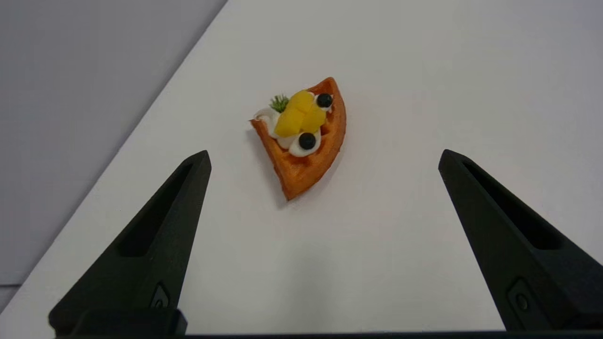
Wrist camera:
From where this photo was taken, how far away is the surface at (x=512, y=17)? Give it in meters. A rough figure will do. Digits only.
0.31
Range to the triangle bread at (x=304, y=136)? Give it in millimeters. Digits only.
251
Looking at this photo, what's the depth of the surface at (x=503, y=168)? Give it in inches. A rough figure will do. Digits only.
10
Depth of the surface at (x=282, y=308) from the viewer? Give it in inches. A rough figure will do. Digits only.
10
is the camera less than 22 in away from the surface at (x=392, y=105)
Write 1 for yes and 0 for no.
1
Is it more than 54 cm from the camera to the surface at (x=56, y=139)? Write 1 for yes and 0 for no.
0
